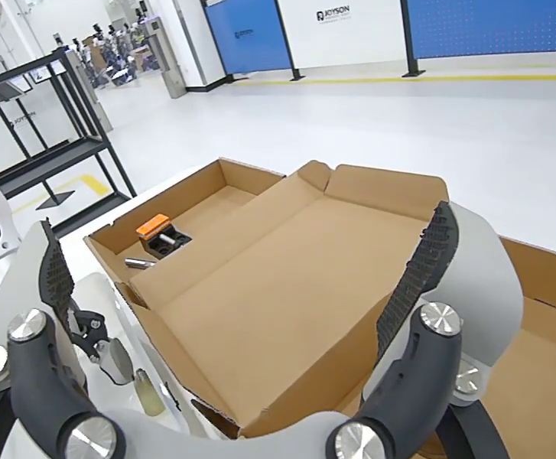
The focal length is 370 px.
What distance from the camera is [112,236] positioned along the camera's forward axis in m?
0.673

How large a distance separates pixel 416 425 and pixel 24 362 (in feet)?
0.247

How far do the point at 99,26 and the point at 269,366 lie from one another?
6534 millimetres

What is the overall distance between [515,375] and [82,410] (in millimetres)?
386

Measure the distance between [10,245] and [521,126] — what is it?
2.294m

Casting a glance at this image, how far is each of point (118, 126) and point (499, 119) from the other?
437.7cm

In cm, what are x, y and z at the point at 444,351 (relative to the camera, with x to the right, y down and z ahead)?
(3.3, 2.5, 7.9)

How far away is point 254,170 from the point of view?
0.691 meters

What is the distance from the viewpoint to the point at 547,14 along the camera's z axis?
2293 mm

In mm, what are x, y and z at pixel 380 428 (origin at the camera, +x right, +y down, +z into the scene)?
(17, 34, 67)

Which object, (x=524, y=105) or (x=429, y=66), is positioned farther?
(x=429, y=66)

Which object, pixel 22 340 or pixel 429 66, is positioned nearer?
pixel 22 340

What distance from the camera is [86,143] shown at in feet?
5.528

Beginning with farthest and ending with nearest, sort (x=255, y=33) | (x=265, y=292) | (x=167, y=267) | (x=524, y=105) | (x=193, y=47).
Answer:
(x=193, y=47), (x=255, y=33), (x=524, y=105), (x=167, y=267), (x=265, y=292)

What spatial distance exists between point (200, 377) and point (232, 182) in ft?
1.586

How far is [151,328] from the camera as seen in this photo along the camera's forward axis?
386mm

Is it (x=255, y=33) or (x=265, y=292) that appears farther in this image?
(x=255, y=33)

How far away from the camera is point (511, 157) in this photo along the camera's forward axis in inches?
70.69

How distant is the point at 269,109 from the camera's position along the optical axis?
343.3 centimetres

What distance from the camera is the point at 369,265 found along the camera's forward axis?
1.374 ft

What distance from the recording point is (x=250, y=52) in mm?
4302

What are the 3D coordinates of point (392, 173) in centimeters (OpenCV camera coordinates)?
(13.8, -6.9, 47.7)

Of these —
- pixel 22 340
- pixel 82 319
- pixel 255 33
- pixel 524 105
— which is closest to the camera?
pixel 22 340
